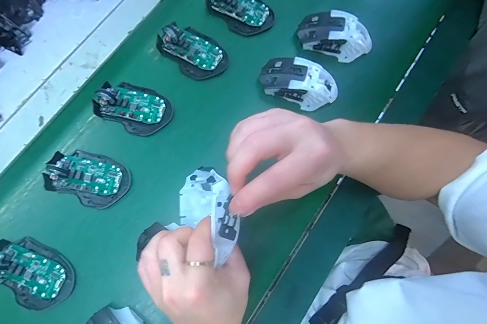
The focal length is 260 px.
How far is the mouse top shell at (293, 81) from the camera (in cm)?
37.9
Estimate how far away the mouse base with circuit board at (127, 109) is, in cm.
38.0
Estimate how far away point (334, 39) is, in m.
0.377
